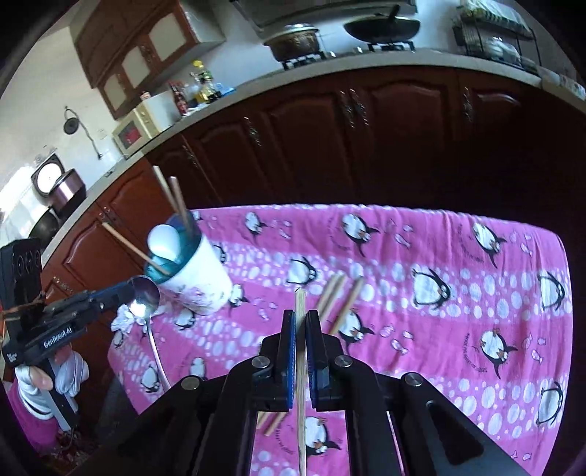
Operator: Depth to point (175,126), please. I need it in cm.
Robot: Maybe 85.3 cm.
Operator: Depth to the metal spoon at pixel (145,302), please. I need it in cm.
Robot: Maybe 19.0 cm.
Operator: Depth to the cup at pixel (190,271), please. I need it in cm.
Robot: Maybe 28.8 cm.
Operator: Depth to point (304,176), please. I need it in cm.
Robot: Maybe 94.7 cm.
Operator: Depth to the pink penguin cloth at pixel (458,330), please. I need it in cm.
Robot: Maybe 20.7 cm.
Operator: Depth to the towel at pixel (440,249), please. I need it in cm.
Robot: Maybe 25.1 cm.
